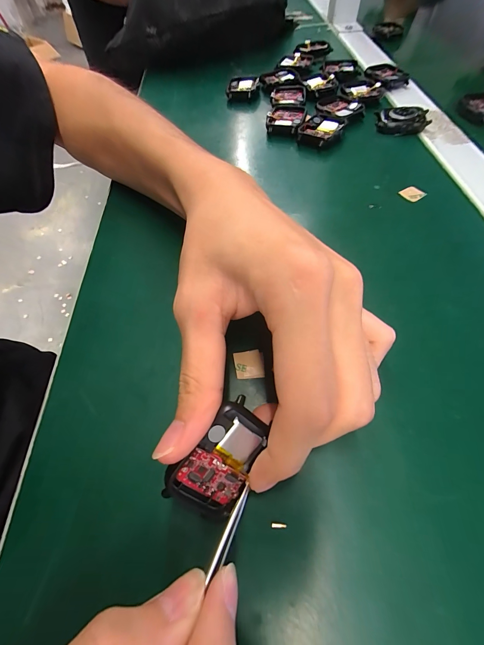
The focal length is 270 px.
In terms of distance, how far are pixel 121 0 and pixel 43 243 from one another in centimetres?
113.3

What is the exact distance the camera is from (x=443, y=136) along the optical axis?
26.1 centimetres

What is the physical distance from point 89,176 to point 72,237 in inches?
18.19

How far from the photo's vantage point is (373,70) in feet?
1.041

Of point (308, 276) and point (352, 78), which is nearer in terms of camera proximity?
point (308, 276)

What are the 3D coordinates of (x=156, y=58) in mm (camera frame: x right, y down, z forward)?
(-118, -367, 379)

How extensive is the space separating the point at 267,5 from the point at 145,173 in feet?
1.307

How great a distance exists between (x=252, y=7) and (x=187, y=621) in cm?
54.6

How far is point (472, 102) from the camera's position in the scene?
0.279m

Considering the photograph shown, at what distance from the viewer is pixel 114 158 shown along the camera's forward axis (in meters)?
0.212

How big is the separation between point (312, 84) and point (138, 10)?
25.3 cm

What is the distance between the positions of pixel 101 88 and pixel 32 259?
135.9cm

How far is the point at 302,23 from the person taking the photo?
442 millimetres

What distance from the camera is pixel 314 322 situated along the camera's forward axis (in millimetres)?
90

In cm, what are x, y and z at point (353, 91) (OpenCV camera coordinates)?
(12.3, -25.6, 30.1)

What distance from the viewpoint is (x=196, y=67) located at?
14.54 inches

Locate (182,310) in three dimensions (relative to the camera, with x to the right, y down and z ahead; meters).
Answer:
(-0.026, -0.005, 0.119)

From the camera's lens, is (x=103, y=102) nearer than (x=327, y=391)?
No

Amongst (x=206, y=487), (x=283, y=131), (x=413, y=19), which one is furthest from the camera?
(x=413, y=19)

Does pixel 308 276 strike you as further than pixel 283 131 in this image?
No

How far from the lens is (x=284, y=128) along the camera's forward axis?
27.5 centimetres

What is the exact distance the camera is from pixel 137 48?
38.0cm

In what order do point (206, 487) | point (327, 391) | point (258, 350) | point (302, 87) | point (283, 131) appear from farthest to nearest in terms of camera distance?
point (302, 87) > point (283, 131) > point (258, 350) > point (206, 487) > point (327, 391)
